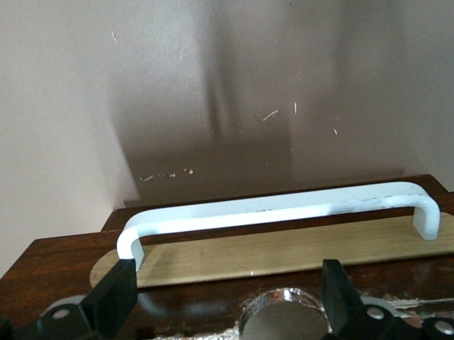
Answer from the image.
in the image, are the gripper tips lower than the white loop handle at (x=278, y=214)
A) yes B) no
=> A)
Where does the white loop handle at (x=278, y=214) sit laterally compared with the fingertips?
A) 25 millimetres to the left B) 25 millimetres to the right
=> B)
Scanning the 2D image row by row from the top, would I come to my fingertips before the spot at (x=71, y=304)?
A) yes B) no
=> A)
